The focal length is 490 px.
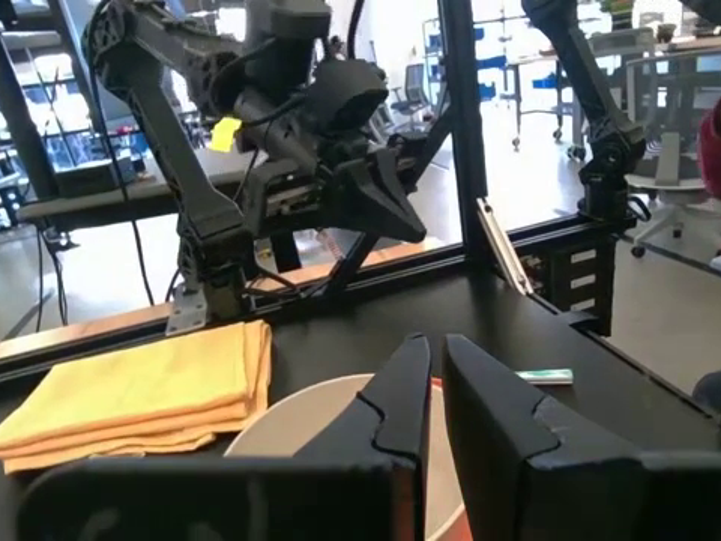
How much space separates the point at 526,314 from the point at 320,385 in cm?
28.9

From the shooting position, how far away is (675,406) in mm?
378

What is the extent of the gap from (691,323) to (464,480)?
7.488 feet

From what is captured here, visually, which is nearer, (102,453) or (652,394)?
(652,394)

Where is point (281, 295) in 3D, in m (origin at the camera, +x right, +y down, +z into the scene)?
(-0.106, 0.034, 0.675)

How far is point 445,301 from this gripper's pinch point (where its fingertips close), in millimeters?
521

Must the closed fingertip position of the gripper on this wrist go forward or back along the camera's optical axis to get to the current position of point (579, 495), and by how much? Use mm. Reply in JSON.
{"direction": "back", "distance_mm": 64}

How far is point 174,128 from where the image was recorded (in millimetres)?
612

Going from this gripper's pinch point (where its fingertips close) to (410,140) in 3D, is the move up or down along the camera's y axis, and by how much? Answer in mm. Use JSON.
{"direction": "up", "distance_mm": 138}

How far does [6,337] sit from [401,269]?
9.795 ft

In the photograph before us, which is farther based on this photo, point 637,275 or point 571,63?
point 637,275

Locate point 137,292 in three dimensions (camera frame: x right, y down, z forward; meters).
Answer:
(-1.305, 0.129, 2.941)

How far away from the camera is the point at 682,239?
2607 millimetres

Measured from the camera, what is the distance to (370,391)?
0.252 feet

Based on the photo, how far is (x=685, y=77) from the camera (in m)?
2.67

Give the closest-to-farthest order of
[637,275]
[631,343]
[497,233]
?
[497,233]
[631,343]
[637,275]

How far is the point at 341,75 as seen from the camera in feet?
1.18

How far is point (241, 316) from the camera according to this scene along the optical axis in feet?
2.16

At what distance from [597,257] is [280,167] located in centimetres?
58.7

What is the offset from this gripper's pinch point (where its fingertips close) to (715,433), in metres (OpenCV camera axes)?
(0.250, 0.103, 0.236)

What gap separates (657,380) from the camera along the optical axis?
1.353 ft

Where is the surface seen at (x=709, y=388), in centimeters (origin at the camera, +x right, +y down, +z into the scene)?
(50.7, 17.1, 66.6)

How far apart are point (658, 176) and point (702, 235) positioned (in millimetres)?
419

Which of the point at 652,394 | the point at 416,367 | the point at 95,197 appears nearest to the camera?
the point at 416,367

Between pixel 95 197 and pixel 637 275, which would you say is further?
pixel 637 275

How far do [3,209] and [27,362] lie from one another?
5.07 meters

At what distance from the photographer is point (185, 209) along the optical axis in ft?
1.99
